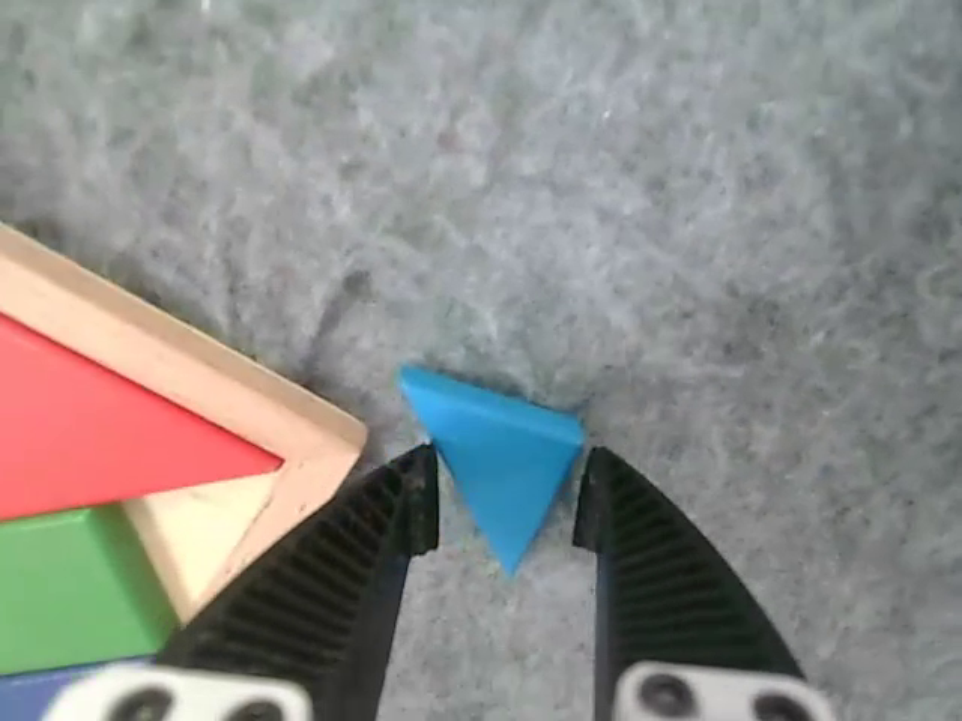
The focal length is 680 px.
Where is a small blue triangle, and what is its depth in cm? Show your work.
Pixel: (508, 451)
Edges: (451, 474), (561, 413)
Apparent size = sqrt((561 - 451)^2 + (474 - 413)^2) = 126 px
True size: about 2.4 cm
Depth = focal length * true size / apparent size = 680 * 2.4 / 126 = 13.0 cm
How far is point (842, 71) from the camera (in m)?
0.110
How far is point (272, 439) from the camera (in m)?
0.122
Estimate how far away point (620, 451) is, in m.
0.137
